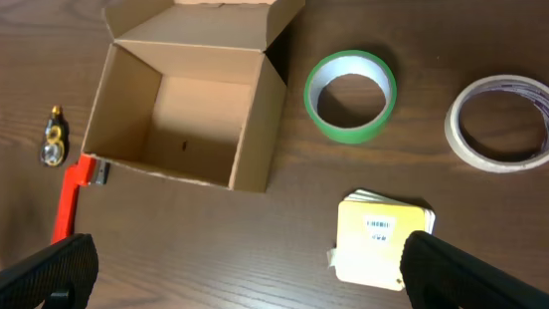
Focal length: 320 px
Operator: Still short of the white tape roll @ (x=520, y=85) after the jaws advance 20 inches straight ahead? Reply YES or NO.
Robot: NO
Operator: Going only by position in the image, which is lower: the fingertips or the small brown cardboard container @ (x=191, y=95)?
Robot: the fingertips
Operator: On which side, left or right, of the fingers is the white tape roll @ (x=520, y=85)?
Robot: right
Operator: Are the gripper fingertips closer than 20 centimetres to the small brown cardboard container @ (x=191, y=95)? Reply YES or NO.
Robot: NO
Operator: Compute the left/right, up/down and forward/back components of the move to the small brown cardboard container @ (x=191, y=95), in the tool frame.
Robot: 3.1 inches to the left, then 2.3 inches down, then 13.8 inches forward
